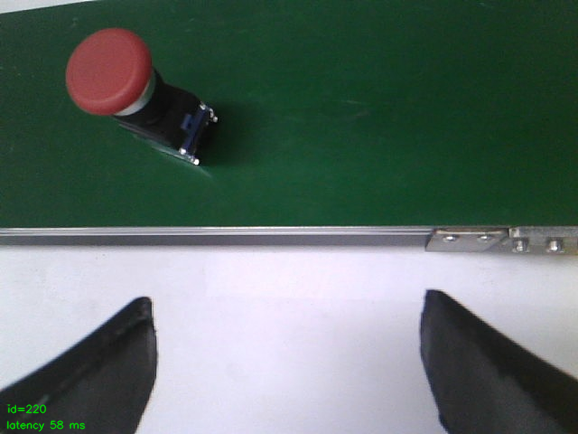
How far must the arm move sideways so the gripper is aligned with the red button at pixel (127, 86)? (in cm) left: 6.5 centimetres
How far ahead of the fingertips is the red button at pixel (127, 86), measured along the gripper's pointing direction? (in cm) roughly 8.0 centimetres
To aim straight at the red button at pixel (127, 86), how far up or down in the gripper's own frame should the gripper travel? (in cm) up: 5.4 centimetres
